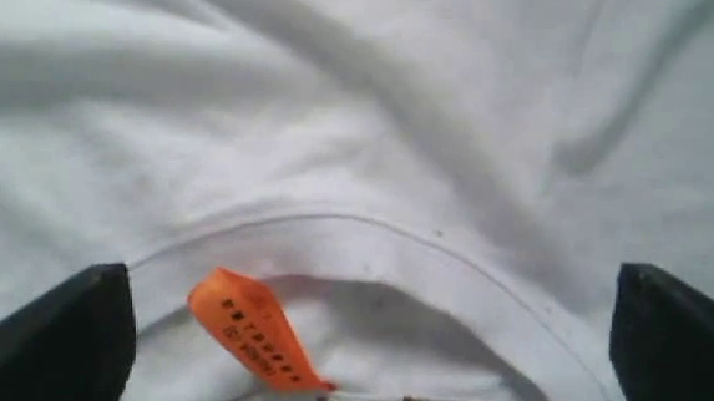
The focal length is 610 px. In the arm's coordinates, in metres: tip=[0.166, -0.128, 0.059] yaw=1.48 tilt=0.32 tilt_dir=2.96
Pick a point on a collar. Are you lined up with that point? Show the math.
Collar: at (349, 234)
Spot straight below the gripper: (368, 244)
Error right in the picture: about -0.005 m
Error up in the picture: about 0.003 m
Picture right, in the arm's axes = (cos(yaw), sin(yaw)) = (cos(1.48), sin(1.48)) = (0.091, 0.996)
Picture up, in the arm's axes = (-sin(yaw), cos(yaw)) = (-0.996, 0.091)
Move = error right * picture right + error up * picture up = -0.005 * (0.091, 0.996) + 0.003 * (-0.996, 0.091) = (-0.003, -0.005) m
Target = tip + move = (0.166, -0.128) + (-0.003, -0.005) = (0.163, -0.133) m
Distance to move = sqrt((-0.003)^2 + (-0.005)^2) = 0.006 m
Lined up (within 0.02 m)? 0.006 < 0.02, so yes
